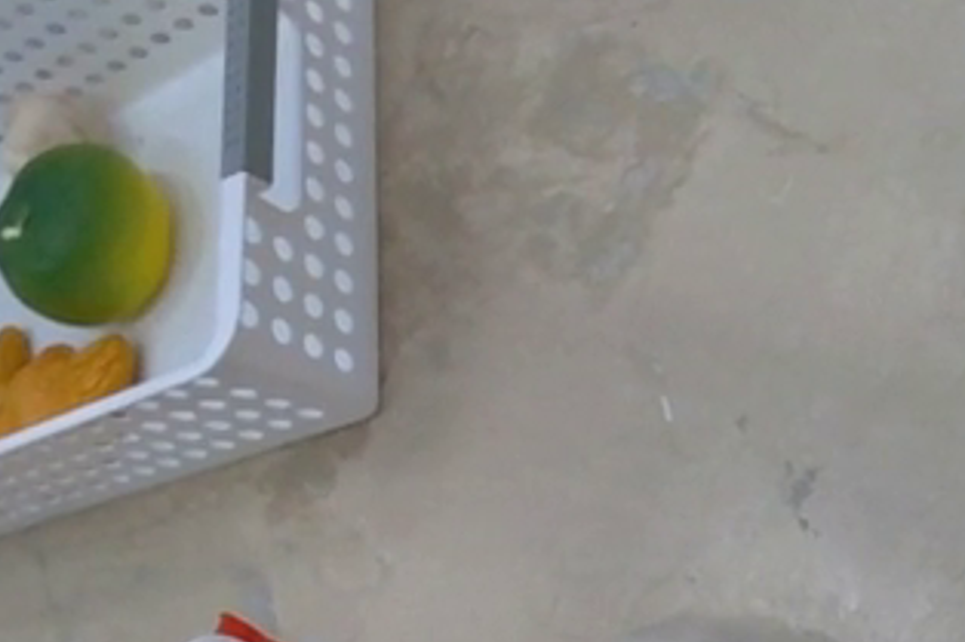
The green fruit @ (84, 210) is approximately 7.1 cm in width.
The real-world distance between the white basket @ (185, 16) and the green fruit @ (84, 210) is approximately 9.4 cm.
